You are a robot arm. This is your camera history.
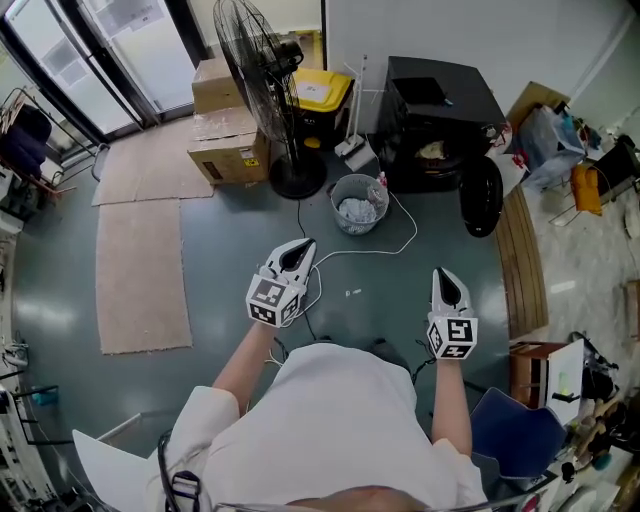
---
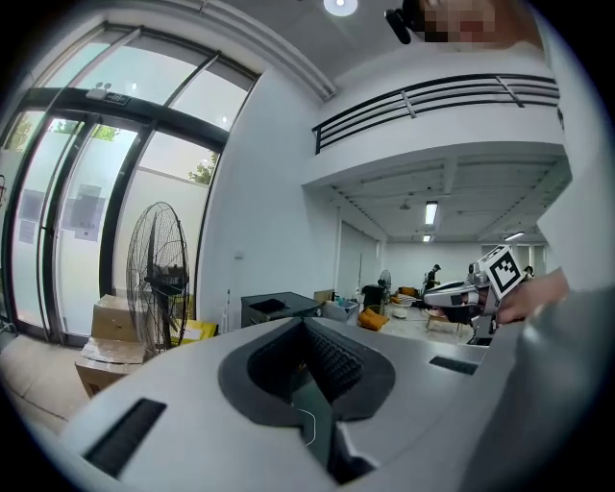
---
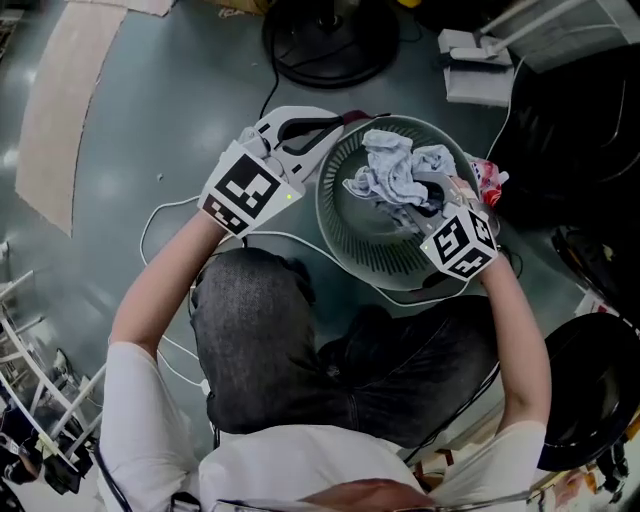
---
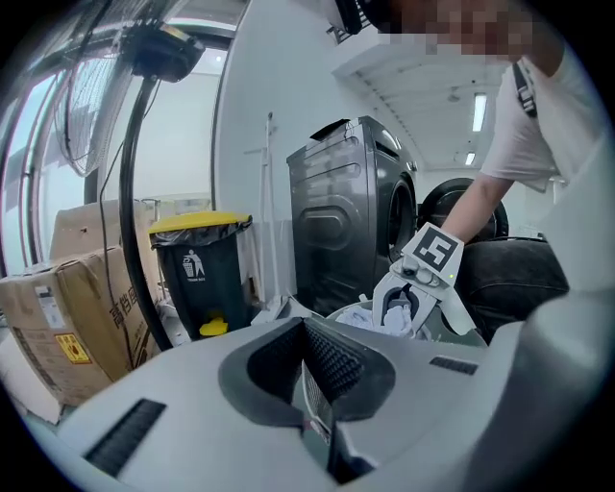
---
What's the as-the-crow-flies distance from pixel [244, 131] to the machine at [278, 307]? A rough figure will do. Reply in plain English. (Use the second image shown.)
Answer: Around 1.9 m.
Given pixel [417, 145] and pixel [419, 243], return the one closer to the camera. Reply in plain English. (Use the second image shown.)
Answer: Pixel [417, 145] sits closer.
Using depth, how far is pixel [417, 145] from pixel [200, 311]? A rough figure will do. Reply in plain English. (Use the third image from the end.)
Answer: Just about 2.7 m.
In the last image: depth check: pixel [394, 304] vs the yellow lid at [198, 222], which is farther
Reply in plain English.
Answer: The yellow lid at [198, 222] sits farther back.
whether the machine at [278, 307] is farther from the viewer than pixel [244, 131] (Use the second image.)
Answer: No
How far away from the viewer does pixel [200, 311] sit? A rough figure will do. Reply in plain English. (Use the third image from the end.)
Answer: Roughly 1.1 m from the viewpoint.
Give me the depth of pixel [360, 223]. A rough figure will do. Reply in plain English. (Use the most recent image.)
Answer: Roughly 0.5 m.
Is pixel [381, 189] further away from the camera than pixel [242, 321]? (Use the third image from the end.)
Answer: Yes
